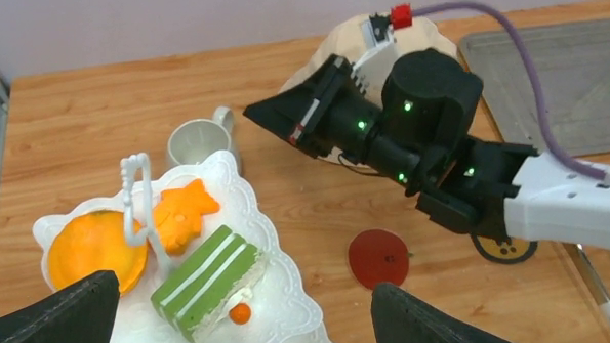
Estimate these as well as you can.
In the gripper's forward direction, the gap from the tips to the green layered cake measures 6.5 cm.
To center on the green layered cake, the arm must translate left.
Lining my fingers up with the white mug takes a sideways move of 6.4 cm to the left.
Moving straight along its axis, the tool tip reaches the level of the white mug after 36.9 cm.
